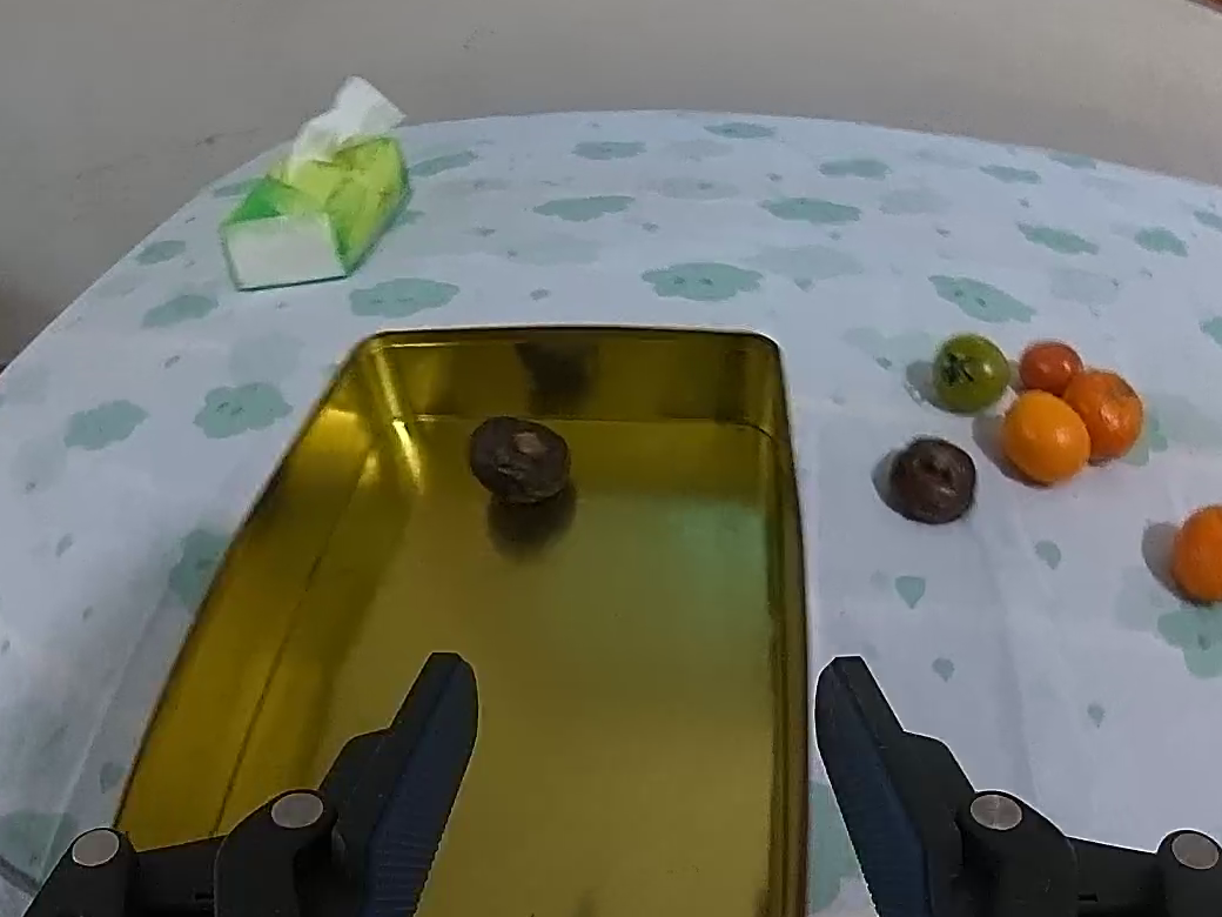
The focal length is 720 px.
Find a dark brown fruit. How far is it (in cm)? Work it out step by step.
Pixel: (518, 461)
Edges: (469, 460), (570, 460)
Size in pixels = 570 − 469 = 101 px
Actual size ≈ 3.8 cm
Depth = focal length × actual size / size in pixels = 720 × 3.8 / 101 = 27.1 cm
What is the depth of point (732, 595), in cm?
24.8
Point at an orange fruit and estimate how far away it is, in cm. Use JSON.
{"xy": [1047, 440], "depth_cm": 26.3}
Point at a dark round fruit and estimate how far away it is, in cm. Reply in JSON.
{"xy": [935, 476], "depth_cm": 26.0}
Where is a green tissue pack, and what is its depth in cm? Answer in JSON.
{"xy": [322, 206], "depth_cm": 40.8}
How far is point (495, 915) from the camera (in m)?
0.172
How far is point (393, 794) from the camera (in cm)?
7.7
